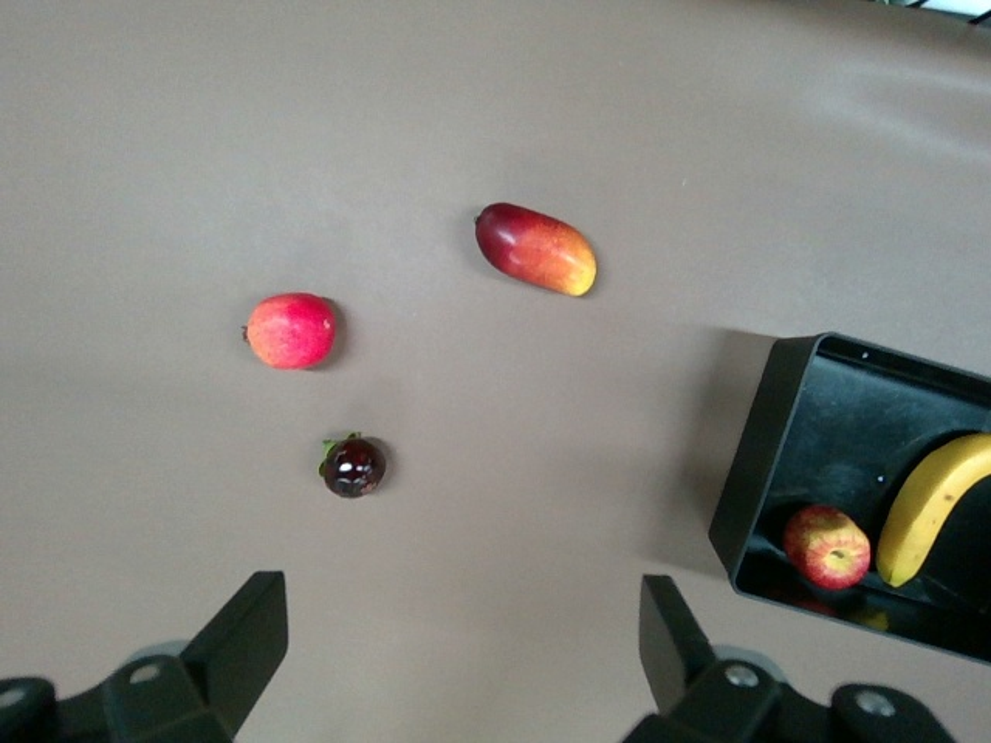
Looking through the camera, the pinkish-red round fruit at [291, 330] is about 54.5 cm away.
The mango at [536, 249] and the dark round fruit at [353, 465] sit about 26.8 cm from each other.
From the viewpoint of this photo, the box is 54.5 cm away.
